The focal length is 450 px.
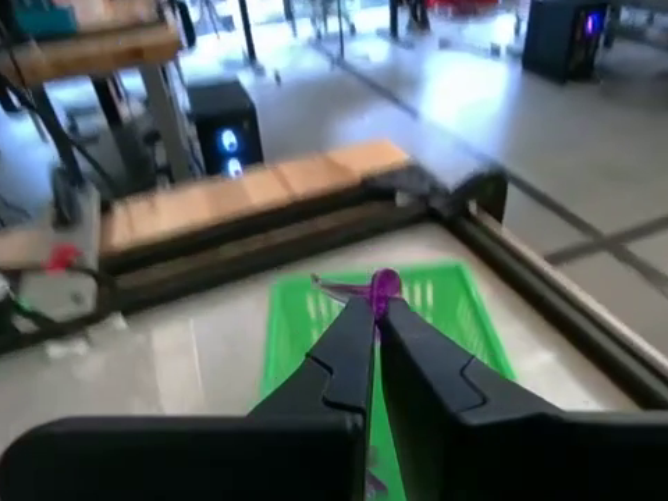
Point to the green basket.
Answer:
[302, 320]

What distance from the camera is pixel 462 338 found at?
0.811 ft

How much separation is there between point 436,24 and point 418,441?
475.6 cm

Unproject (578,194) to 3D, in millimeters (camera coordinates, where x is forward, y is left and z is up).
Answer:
(1892, -1035, 239)

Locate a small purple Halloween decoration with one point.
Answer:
[383,290]

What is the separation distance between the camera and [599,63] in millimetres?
3157

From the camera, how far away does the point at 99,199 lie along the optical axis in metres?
0.430

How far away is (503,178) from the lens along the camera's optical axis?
387 mm

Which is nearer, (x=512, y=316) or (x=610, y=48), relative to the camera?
(x=512, y=316)

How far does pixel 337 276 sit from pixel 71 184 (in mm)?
263

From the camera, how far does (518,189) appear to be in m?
1.952

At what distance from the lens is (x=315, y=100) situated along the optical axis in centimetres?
302.7

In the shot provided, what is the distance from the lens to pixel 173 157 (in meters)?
1.396

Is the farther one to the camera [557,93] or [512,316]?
[557,93]

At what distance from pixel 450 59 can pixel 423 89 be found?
734 millimetres

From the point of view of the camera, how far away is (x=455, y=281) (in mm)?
257

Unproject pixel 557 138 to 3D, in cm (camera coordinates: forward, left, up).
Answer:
(230.7, -115.4, 57.9)

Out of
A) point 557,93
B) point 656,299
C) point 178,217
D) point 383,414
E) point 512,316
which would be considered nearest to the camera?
point 383,414

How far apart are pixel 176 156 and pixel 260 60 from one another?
288.4cm
